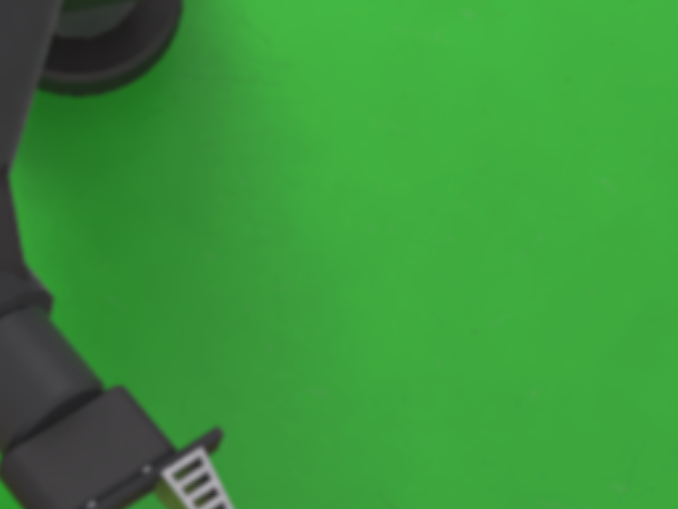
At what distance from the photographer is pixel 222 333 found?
1.625 metres

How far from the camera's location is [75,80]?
5.359 feet

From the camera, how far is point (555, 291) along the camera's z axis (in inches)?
64.91

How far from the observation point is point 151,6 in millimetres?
1648

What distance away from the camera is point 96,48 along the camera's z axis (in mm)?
1637

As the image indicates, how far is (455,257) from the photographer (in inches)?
64.99
